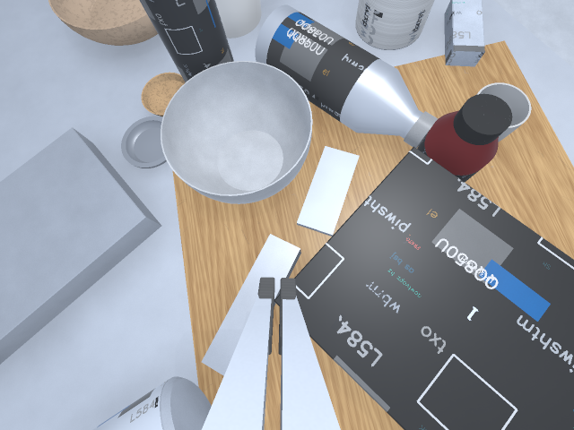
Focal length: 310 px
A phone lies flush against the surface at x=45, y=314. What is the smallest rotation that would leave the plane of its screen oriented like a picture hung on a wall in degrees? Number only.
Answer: 0
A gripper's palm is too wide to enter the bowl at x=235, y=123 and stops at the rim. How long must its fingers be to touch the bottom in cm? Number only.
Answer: 6.4
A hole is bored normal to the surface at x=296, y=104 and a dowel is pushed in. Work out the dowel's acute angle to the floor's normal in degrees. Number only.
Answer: 78
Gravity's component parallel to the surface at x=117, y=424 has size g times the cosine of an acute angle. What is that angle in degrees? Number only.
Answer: 34
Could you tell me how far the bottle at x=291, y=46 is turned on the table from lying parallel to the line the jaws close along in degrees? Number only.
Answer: 39
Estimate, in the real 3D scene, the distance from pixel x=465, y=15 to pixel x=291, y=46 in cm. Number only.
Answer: 19.3
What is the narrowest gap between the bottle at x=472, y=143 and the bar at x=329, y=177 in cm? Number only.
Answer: 4.4
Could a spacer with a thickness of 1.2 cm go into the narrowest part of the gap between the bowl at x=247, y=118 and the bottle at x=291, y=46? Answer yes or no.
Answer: yes
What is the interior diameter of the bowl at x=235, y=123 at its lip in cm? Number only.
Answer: 12.2
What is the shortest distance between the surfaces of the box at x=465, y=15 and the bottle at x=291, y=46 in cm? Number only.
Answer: 7.5
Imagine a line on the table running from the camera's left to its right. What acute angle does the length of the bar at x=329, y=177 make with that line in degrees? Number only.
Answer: 70
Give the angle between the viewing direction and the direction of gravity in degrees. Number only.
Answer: 17
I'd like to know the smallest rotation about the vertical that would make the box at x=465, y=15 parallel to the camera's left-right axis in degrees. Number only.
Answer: 83
